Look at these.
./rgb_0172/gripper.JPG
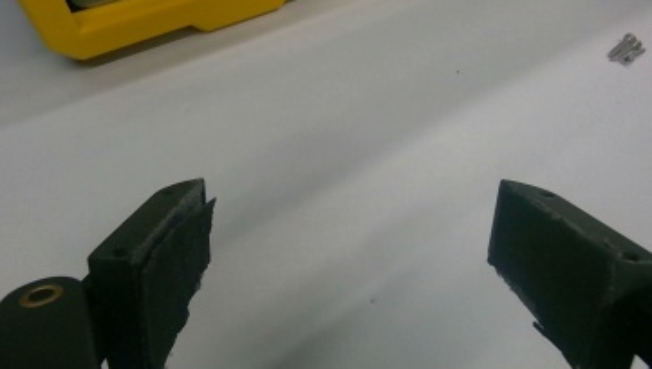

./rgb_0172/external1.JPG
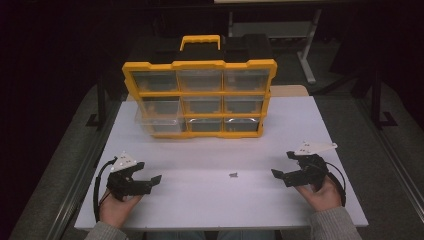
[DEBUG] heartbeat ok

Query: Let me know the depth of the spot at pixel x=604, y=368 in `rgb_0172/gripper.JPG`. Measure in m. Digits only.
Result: 0.074
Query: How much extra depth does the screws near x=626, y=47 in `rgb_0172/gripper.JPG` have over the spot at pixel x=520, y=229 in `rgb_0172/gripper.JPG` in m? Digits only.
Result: 0.175
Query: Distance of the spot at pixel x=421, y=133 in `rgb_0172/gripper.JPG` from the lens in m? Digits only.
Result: 0.213
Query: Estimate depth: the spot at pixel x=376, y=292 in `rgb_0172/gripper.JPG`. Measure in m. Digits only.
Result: 0.167
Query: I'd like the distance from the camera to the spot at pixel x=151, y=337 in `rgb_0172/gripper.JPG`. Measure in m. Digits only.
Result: 0.065
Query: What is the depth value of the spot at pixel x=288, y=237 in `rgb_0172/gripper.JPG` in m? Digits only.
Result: 0.177
